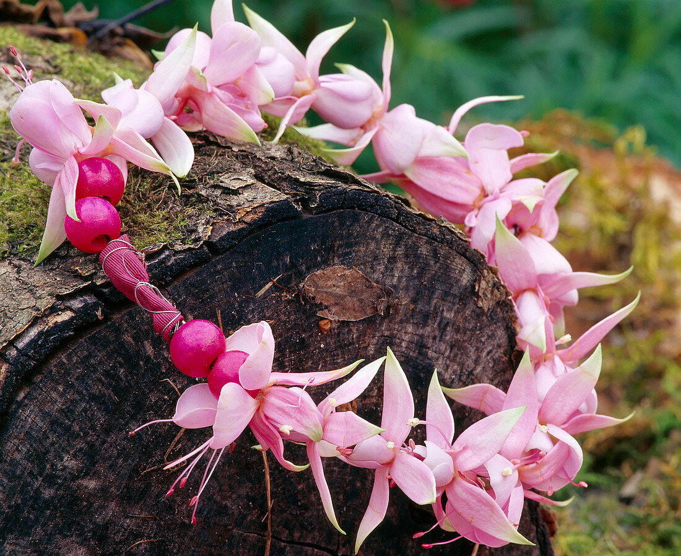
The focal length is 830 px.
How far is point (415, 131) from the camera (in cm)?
30.0
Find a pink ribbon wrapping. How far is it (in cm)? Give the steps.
Location: (138, 284)
Endpoints: (109, 242), (173, 330)
Apparent span = √((173 - 109)² + (330 - 242)²) = 109 px
Physical span ≈ 3.1 cm
Distance from the camera = focal length · physical span / apparent span = 830 · 3.1 / 109 = 23.6 cm
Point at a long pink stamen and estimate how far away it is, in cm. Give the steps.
Location: (189, 454)
Endpoints: (163, 470), (212, 439)
Apparent span = √((212 - 163)² + (470 - 439)²) = 58 px
Physical span ≈ 1.7 cm
Distance from the camera = focal length · physical span / apparent span = 830 · 1.7 / 58 = 24.3 cm
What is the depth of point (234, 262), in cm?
25.6
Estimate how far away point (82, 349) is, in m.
0.239
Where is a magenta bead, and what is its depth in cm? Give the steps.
Location: (93, 225)
Endpoints: (74, 246), (110, 203)
Apparent span = √((110 - 74)² + (246 - 203)²) = 56 px
Physical span ≈ 1.7 cm
Distance from the camera = focal length · physical span / apparent span = 830 · 1.7 / 56 = 25.2 cm
